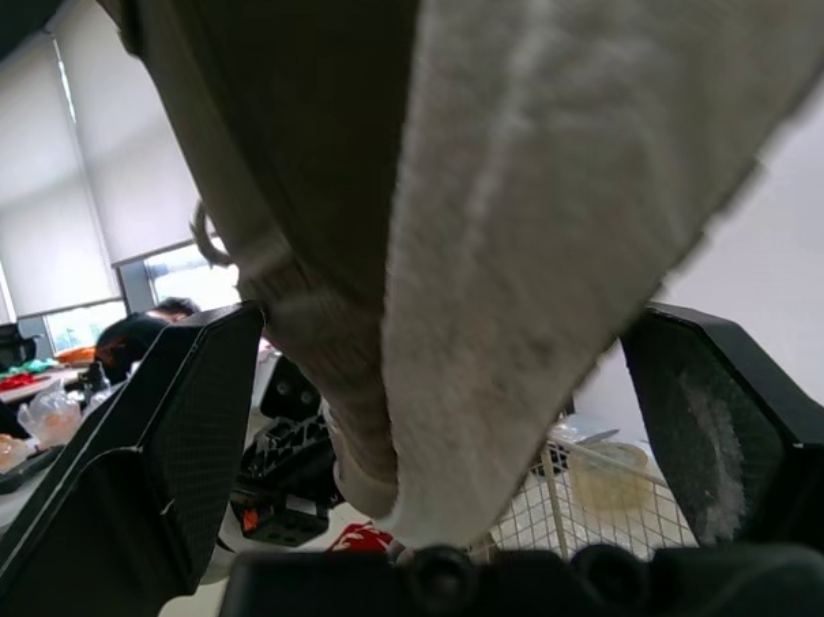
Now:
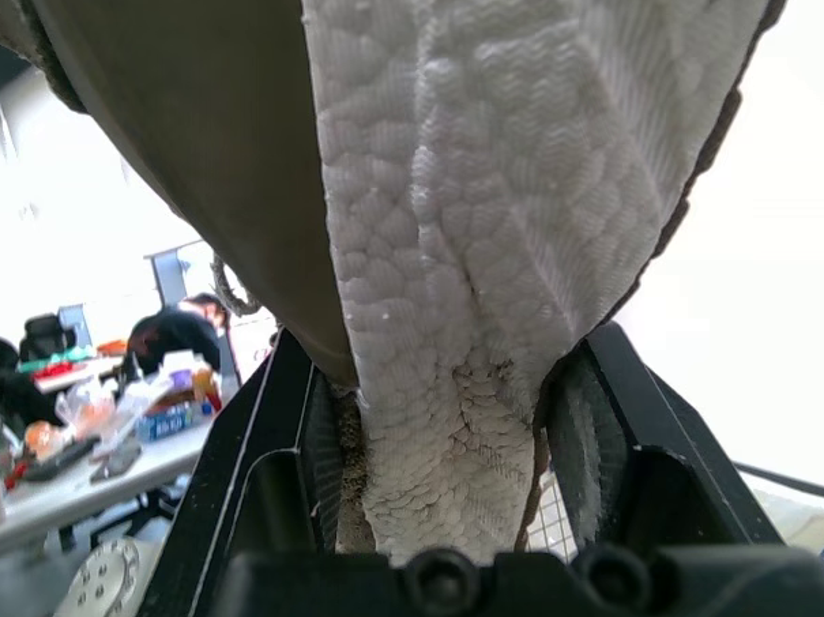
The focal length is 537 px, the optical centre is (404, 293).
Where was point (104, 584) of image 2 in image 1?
hidden
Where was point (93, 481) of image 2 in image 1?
hidden
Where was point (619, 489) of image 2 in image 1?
on the gripper
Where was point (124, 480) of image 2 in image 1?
hidden
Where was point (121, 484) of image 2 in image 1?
hidden
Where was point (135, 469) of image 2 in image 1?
hidden
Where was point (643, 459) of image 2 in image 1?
on the gripper
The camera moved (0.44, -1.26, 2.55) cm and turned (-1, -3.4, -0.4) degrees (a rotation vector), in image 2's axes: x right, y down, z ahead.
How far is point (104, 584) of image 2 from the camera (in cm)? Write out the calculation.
Match in image 1: hidden, so can't triangulate
Estimated depth ≈ 29.6 cm
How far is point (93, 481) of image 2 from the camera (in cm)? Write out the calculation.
Match in image 1: hidden, so can't triangulate
Estimated depth ≈ 108.0 cm
